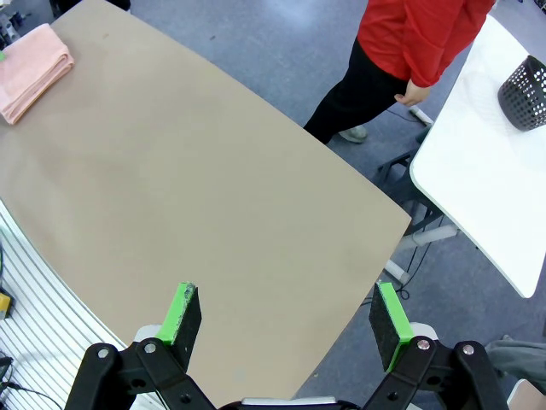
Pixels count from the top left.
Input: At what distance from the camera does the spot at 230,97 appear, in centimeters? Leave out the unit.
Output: 67.7
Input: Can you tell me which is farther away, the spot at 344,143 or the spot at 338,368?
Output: spot at 344,143
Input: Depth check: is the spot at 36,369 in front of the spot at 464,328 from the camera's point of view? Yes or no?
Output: Yes.
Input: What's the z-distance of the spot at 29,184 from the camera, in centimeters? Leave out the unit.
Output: 56.0
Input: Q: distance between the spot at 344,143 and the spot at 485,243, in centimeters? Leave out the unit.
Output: 114.6
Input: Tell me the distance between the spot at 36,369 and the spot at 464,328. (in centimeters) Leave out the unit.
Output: 212.0
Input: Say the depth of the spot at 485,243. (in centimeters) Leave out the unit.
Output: 70.5
